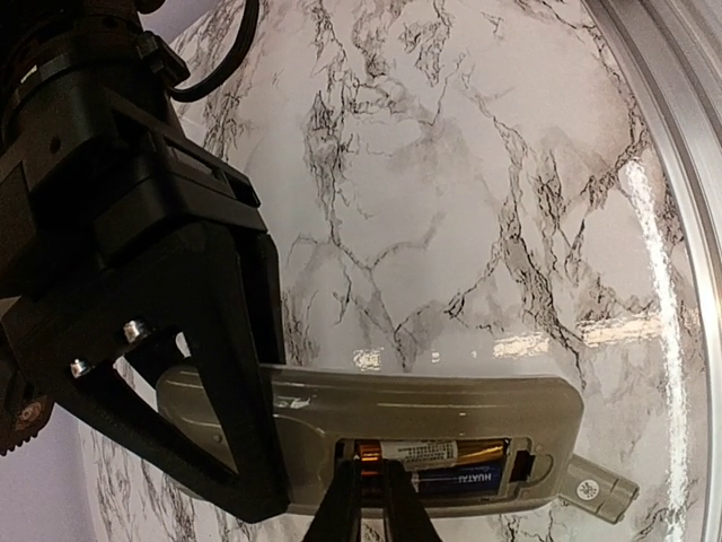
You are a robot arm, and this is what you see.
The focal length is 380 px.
### From the camera's point of view, which is nearer: the remote control at (x=451, y=400) or the point at (x=622, y=270)?
remote control at (x=451, y=400)

### Checking: how far is the point at (x=526, y=72) from my camera right now (inches)? Digits only.
8

### How far does the camera sit from the point at (x=661, y=480) (inches)? Digits only.
5

### Which one's nearer, the point at (x=425, y=411) or the point at (x=417, y=220)?
point at (x=425, y=411)

### Length of the straight line joining the point at (x=622, y=270) and the remote control at (x=451, y=400) (inches)? Digits only.
5

### Depth reading at the point at (x=292, y=226) (inches)? Digits only.
11

